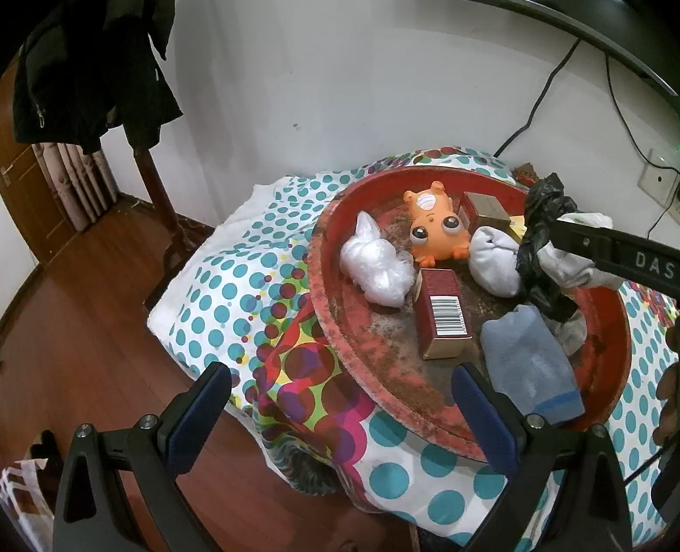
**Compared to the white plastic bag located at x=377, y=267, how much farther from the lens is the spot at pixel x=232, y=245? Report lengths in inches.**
My estimate is 11.4 inches.

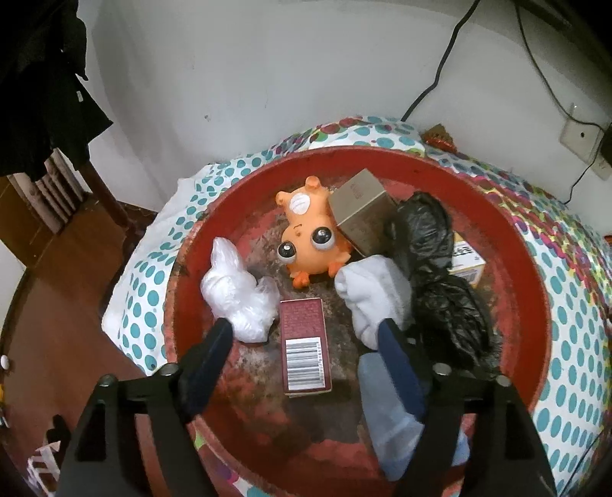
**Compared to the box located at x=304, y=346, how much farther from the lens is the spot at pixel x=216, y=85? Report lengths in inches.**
My estimate is 9.9 inches.

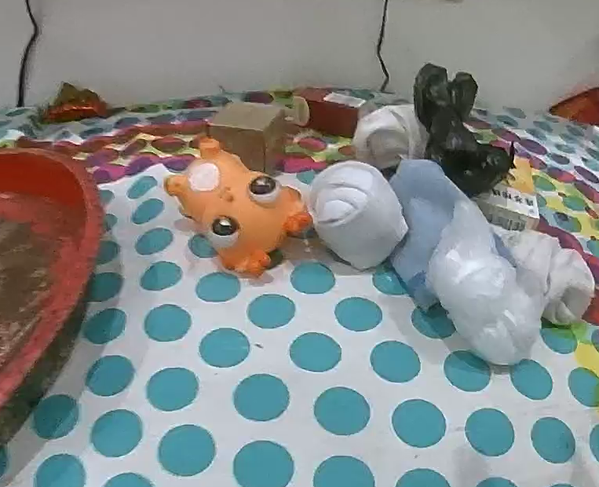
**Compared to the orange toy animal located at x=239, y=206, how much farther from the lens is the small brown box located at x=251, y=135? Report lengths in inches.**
My estimate is 2.8 inches.

